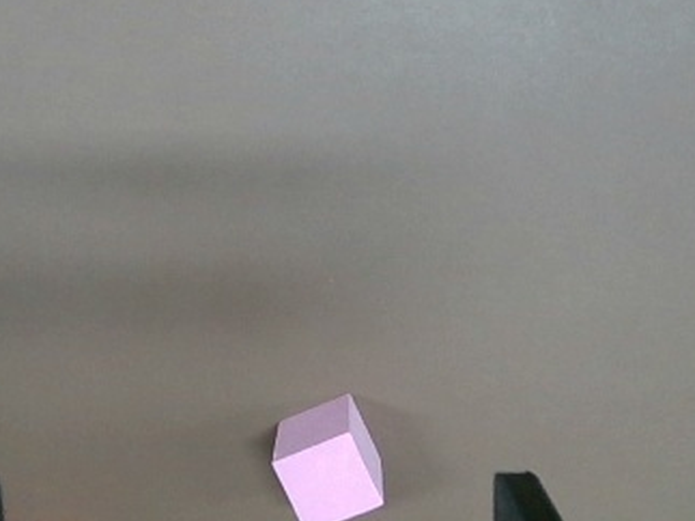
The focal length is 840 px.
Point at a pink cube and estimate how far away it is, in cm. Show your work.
Pixel: (328, 463)
Edges: (306, 412), (348, 518)
Size in pixels = √((348 − 306)² + (518 − 412)²) = 114 px
Real size ≈ 7.9 cm
Distance = focal length × real size / size in pixels = 840 × 7.9 / 114 = 58.2 cm
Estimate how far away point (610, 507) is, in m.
0.635
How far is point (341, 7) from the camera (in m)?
0.583
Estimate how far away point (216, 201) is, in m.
0.610
